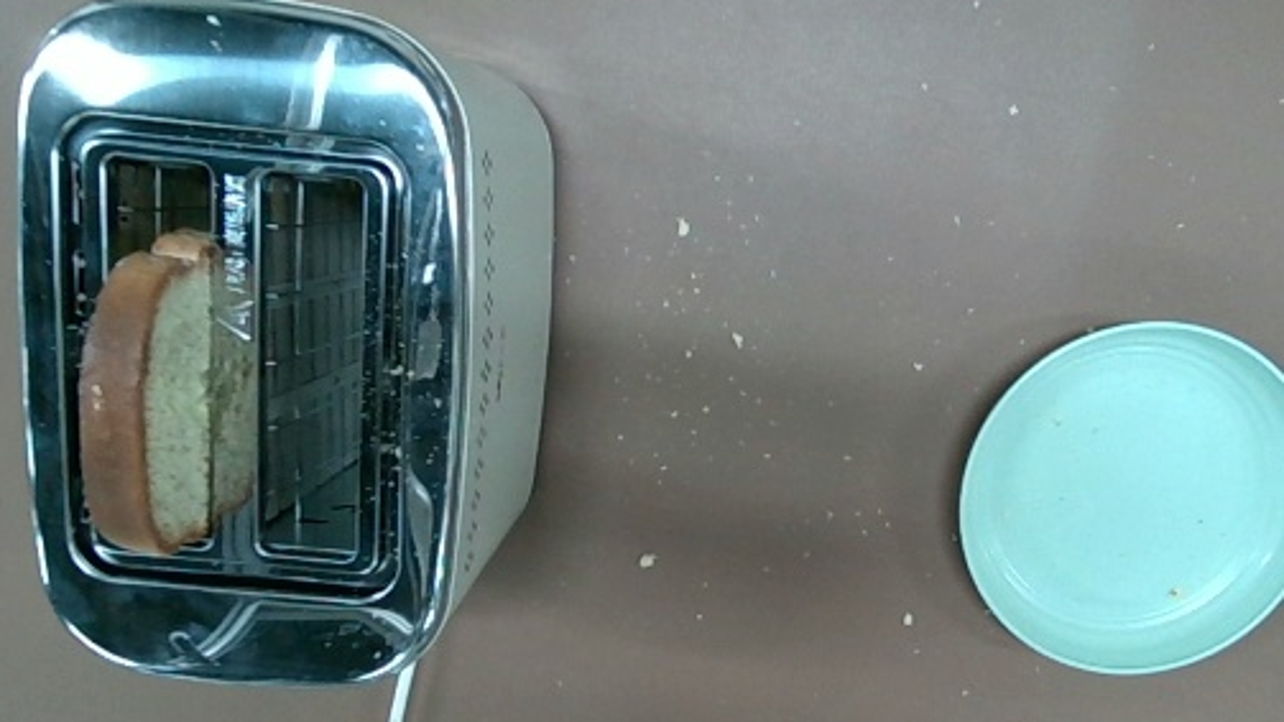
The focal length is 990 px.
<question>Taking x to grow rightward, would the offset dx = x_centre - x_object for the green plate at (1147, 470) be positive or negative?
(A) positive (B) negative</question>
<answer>B</answer>
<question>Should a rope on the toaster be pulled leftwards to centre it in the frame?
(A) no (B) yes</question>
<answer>A</answer>
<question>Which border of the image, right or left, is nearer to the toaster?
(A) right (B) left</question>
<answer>B</answer>
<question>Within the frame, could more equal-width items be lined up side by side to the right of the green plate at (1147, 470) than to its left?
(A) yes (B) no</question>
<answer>B</answer>
